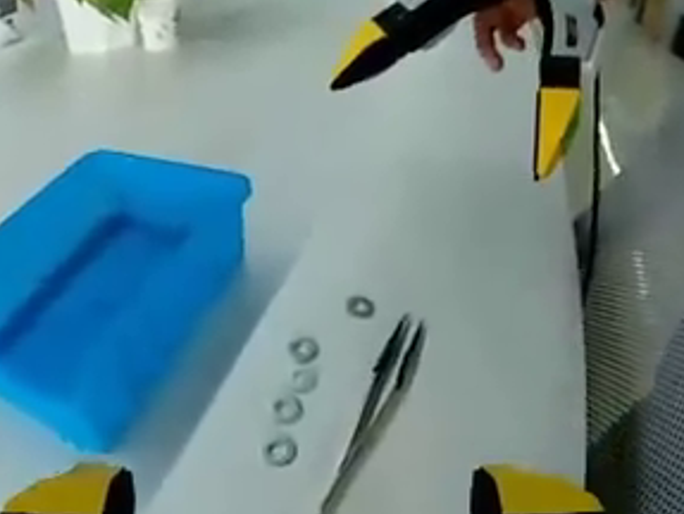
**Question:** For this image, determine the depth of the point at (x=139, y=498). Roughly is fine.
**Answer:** About 18 cm.

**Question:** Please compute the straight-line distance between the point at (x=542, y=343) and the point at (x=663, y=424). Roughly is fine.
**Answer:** Roughly 8 cm.

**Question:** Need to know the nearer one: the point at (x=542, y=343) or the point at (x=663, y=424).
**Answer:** The point at (x=663, y=424) is nearer.

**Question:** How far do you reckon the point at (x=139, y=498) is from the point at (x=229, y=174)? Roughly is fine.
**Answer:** The distance is about 18 cm.

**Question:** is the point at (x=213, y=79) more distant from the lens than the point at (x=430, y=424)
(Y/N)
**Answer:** Y

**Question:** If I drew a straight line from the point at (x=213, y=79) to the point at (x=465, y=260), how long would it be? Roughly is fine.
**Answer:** My estimate is 37 cm.

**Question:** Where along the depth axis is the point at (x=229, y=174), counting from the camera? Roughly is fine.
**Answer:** Roughly 28 cm from the viewpoint.

